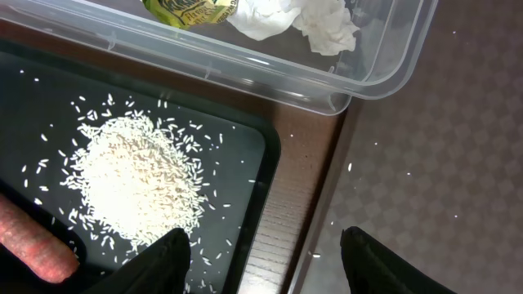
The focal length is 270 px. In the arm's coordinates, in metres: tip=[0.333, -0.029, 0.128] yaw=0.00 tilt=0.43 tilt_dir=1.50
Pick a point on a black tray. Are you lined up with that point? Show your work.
Black tray: pixel (37, 107)
Where the gripper would land: (257, 181)
Error right in the image ≈ -0.190 m
Error up in the image ≈ 0.062 m
Image right, in the arm's axes = (cos(yaw), sin(yaw)) = (cos(0.00), sin(0.00)) = (1.000, 0.000)
Image up, in the arm's axes = (-sin(yaw), cos(yaw)) = (0.000, 1.000)
Move = error right × image right + error up × image up = -0.190 × (1.000, 0.000) + 0.062 × (0.000, 1.000) = (-0.190, 0.062) m
Goal = tip + move = (0.333, -0.029) + (-0.190, 0.062) = (0.143, 0.033) m
Distance to move = √((-0.190)² + 0.062²) = 0.200 m
Lined up (within 0.02 m)? 0.200 ≥ 0.02, so no
